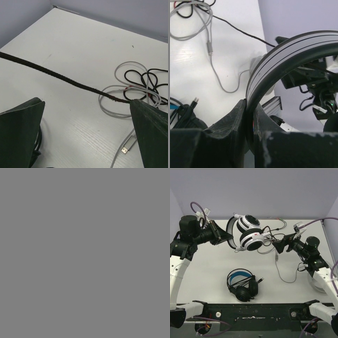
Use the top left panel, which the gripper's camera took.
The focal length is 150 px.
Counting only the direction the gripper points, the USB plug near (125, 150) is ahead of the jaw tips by 1.1 in.
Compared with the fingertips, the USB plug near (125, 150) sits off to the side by 3.6 in right.
